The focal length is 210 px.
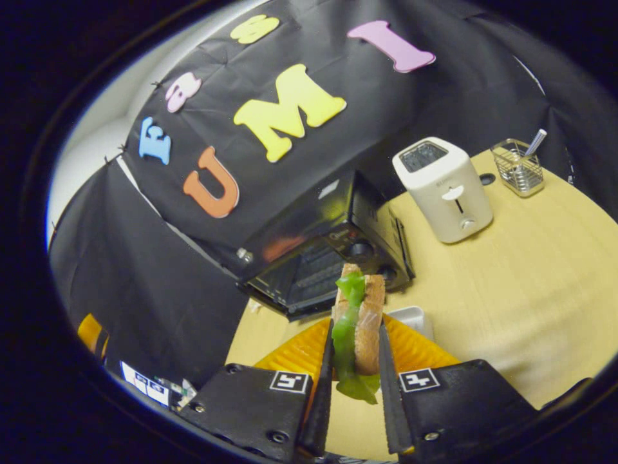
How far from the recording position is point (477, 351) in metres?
0.149

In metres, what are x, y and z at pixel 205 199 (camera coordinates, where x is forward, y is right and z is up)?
(0.890, -0.502, 0.173)

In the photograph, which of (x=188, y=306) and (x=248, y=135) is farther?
(x=188, y=306)

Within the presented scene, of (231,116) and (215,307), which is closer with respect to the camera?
(231,116)

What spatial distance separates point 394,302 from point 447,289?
0.099m

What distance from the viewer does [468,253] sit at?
26.7 centimetres

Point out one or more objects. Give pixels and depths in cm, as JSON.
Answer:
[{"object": "sandwich", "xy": [359, 326], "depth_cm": 11.1}]

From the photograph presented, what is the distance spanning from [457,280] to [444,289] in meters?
0.027

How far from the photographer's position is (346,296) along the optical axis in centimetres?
13.1

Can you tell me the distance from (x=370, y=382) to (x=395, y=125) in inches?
25.10

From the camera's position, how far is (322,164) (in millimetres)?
641

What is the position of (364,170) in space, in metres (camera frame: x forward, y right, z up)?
(0.598, 0.165, 0.217)

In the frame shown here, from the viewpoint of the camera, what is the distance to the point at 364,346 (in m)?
0.101

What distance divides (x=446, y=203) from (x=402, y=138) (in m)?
0.367

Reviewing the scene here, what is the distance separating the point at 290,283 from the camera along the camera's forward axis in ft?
1.661

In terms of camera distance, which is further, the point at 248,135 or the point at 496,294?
the point at 248,135

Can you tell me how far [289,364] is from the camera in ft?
0.267

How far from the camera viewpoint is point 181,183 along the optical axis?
0.854 m
